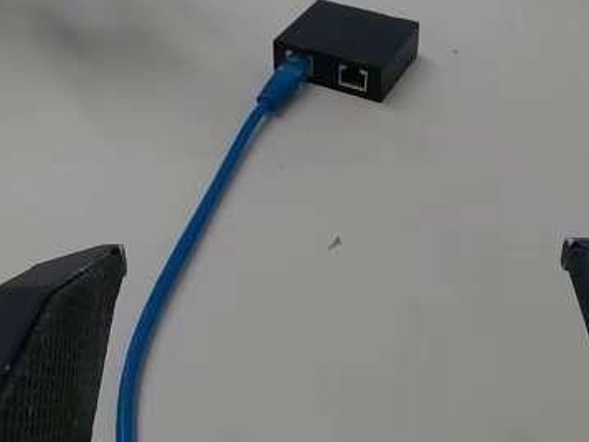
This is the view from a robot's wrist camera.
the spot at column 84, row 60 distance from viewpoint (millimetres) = 320
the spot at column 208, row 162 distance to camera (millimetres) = 263
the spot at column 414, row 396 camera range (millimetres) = 188
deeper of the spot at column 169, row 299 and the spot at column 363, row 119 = spot at column 363, row 119
